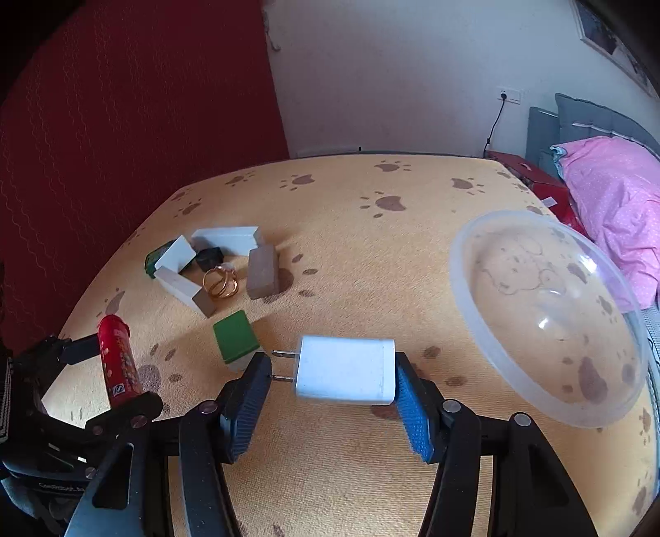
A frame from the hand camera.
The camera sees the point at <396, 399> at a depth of 101 mm.
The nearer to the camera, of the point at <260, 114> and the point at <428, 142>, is the point at <260, 114>.
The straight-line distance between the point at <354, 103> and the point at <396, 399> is 1558 mm.
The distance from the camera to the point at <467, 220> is 265 mm.
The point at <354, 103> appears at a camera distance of 1173 mm.
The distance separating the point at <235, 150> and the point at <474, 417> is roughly 1052 mm.
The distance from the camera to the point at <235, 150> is 830 mm.
